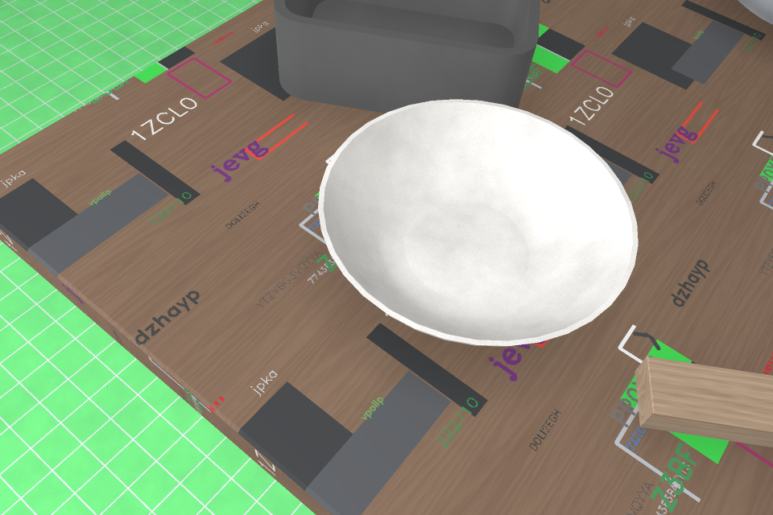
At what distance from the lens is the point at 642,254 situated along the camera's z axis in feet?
1.411

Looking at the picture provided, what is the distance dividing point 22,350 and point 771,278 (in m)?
1.221

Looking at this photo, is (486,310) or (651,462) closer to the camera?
(651,462)

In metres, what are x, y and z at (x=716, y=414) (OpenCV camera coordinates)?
(0.169, 0.081, 0.346)

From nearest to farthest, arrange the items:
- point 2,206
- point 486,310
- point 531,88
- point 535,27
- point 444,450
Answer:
point 444,450, point 486,310, point 2,206, point 535,27, point 531,88

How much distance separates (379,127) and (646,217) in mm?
188

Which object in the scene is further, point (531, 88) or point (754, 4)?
point (754, 4)

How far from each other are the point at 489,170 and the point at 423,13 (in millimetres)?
192

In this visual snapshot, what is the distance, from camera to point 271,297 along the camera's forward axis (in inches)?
15.46

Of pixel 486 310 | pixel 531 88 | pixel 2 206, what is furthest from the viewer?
pixel 531 88

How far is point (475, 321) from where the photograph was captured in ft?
1.254

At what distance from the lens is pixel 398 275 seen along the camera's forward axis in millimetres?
402

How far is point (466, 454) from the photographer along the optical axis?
0.344m

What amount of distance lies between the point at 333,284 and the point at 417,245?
0.058 m

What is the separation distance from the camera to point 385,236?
418 millimetres

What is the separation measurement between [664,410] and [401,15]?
0.377 m

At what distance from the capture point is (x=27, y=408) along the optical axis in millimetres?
1163

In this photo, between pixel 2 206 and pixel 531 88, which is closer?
pixel 2 206

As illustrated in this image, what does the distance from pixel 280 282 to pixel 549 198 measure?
0.588ft

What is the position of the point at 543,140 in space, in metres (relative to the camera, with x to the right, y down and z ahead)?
(0.101, -0.076, 0.436)

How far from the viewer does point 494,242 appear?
1.387 feet

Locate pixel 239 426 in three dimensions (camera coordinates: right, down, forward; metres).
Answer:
(-0.075, 0.086, 0.345)

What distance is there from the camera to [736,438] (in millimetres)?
354
